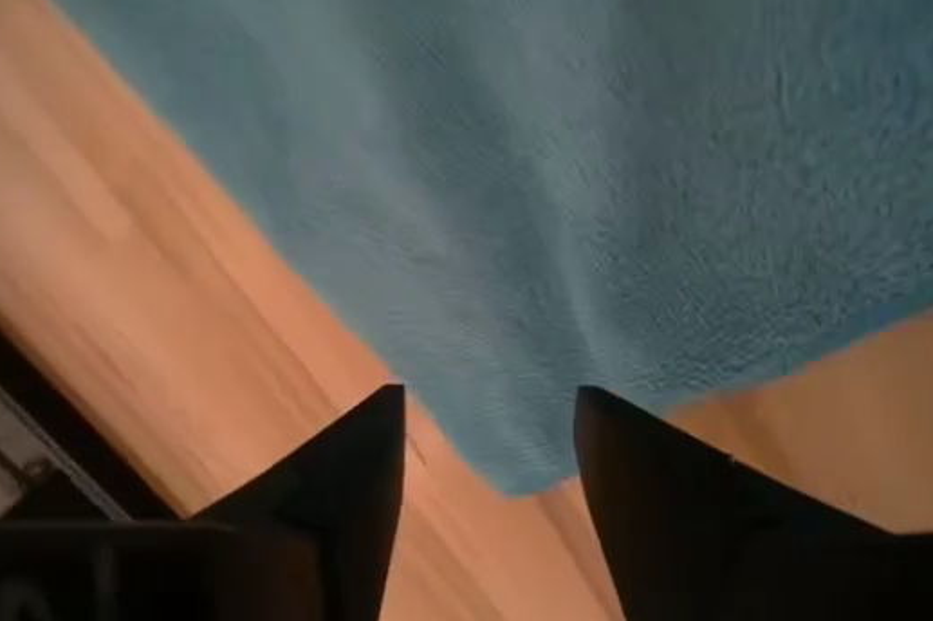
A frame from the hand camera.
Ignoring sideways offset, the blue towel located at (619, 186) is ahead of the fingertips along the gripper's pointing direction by 4.4 centimetres.
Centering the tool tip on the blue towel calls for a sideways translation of 3.0 centimetres right.
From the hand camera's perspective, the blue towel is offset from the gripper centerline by 3.7 centimetres up.
